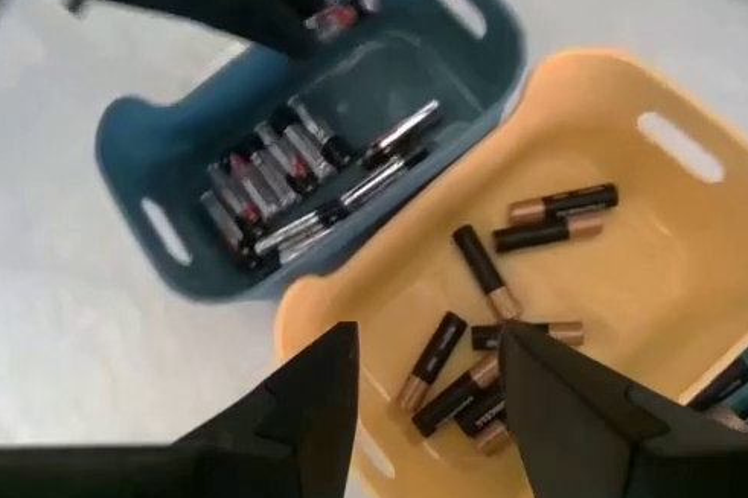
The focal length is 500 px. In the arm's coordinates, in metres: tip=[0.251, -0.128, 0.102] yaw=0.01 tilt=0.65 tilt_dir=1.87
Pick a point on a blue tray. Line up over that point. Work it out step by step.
Blue tray: at (421, 54)
Going straight down, the gripper lands at: (461, 369)
Offset right in the picture ≈ -0.013 m
Offset up in the picture ≈ 0.146 m
Picture right, in the arm's axes = (cos(yaw), sin(yaw)) = (cos(0.01), sin(0.01)) = (1.000, 0.010)
Picture up, in the arm's axes = (-sin(yaw), cos(yaw)) = (-0.010, 1.000)
Move = offset right · picture right + offset up · picture up = -0.013 · (1.000, 0.010) + 0.146 · (-0.010, 1.000) = (-0.014, 0.146) m
Goal = tip + move = (0.251, -0.128) + (-0.014, 0.146) = (0.237, 0.018) m
Length of the move = √((-0.014)² + 0.146²) = 0.147 m
Already lined up (within 0.02 m)? 0.147 ≥ 0.02, so no
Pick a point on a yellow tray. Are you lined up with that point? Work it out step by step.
Yellow tray: at (678, 284)
Going straight down, the gripper lands at: (461, 369)
Offset right in the picture ≈ 0.085 m
Offset up in the picture ≈ 0.032 m
Picture right, in the arm's axes = (cos(yaw), sin(yaw)) = (cos(0.01), sin(0.01)) = (1.000, 0.010)
Picture up, in the arm's axes = (-sin(yaw), cos(yaw)) = (-0.010, 1.000)
Move = offset right · picture right + offset up · picture up = 0.085 · (1.000, 0.010) + 0.032 · (-0.010, 1.000) = (0.085, 0.033) m
Goal = tip + move = (0.251, -0.128) + (0.085, 0.033) = (0.336, -0.095) m
Length of the move = √(0.085² + 0.033²) = 0.091 m
Lined up (within 0.02 m)? 0.091 ≥ 0.02, so no
